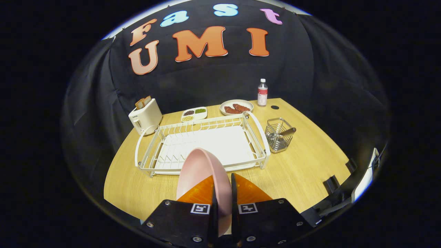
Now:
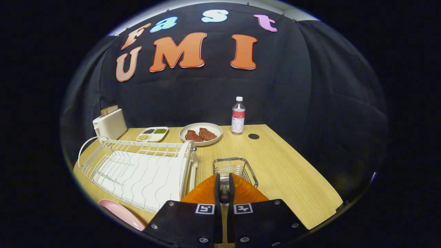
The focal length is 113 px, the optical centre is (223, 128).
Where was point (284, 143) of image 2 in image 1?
[297, 112]
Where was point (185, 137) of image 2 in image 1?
[226, 112]
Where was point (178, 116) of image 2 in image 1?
[209, 98]
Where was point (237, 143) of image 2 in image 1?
[264, 113]
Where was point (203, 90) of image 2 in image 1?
[229, 74]
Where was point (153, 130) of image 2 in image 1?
[192, 111]
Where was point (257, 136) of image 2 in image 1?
[277, 107]
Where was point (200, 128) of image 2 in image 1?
[234, 104]
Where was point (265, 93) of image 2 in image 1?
[277, 74]
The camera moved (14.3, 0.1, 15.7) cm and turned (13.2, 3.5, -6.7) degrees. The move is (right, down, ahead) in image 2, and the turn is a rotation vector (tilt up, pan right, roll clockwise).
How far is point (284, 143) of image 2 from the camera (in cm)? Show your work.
Match in image 1: (297, 112)
Lens distortion: too large to triangulate
Depth ≈ 43.3 cm
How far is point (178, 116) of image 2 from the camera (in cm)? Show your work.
Match in image 1: (209, 98)
Lens distortion: too large to triangulate
Depth ≈ 63.3 cm
